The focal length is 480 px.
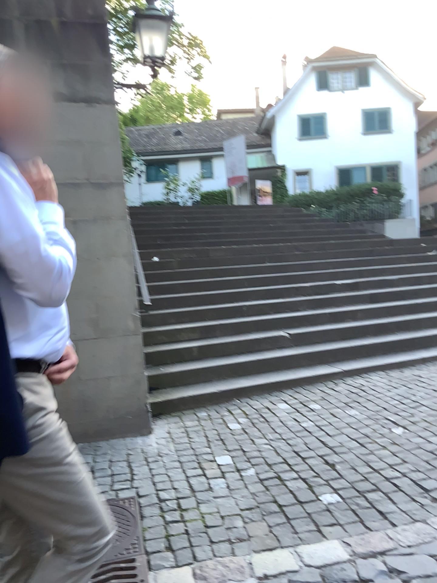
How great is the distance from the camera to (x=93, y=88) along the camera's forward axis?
355 cm

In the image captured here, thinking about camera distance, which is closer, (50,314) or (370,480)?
(50,314)

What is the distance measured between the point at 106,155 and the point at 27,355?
8.84ft

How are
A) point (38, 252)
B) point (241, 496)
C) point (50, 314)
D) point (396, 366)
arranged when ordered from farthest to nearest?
point (396, 366) → point (241, 496) → point (50, 314) → point (38, 252)

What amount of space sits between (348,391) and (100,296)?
90.8 inches

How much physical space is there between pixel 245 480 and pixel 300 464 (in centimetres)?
38

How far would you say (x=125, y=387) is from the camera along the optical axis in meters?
3.61

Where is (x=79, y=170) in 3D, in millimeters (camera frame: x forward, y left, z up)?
(3541, 1010, 837)

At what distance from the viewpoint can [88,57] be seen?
139 inches

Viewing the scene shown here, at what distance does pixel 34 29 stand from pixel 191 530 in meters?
3.45

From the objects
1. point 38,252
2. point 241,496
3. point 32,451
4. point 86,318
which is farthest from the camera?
point 86,318

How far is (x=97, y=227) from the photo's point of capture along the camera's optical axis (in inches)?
140

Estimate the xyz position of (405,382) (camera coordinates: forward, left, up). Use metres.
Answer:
(4.38, -1.70, -0.88)

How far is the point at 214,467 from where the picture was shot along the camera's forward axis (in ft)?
9.93

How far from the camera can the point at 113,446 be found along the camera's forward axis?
3.43m

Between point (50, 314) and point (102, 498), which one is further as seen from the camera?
point (102, 498)

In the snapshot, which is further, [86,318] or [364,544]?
[86,318]

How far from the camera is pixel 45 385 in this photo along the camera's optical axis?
4.37 ft

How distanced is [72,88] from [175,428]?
8.66 ft

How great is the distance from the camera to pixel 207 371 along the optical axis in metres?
4.66

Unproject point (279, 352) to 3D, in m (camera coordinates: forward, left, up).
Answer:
(5.00, -0.64, -0.70)

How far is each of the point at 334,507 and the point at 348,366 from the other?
7.93ft

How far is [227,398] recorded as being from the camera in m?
4.31
